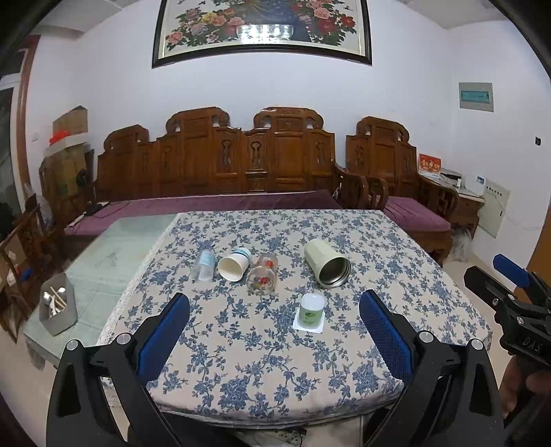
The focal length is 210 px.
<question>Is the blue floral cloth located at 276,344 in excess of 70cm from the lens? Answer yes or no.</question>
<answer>No.</answer>
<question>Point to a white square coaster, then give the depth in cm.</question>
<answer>314,329, 40.0cm</answer>
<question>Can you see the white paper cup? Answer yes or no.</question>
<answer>Yes.</answer>
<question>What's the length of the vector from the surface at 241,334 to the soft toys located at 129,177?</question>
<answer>Not in view.</answer>
